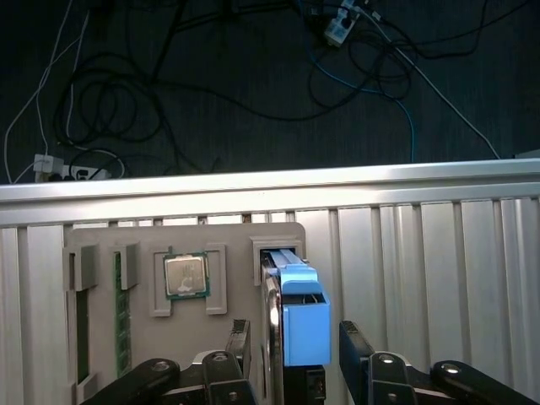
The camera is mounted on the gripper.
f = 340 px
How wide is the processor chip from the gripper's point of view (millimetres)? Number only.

34

